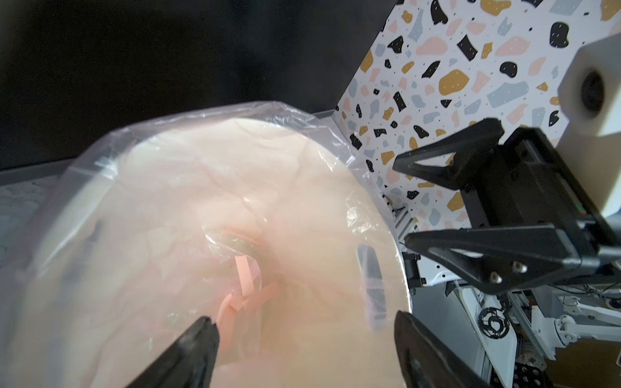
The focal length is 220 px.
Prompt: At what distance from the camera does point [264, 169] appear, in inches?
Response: 9.2 in

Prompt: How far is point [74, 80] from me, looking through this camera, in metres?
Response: 0.149 m

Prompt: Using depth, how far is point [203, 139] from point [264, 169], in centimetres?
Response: 8.6 cm

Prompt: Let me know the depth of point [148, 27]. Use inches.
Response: 6.0 in

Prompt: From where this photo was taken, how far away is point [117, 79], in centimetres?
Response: 16.4 cm

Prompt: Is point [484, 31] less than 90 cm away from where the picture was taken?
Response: yep

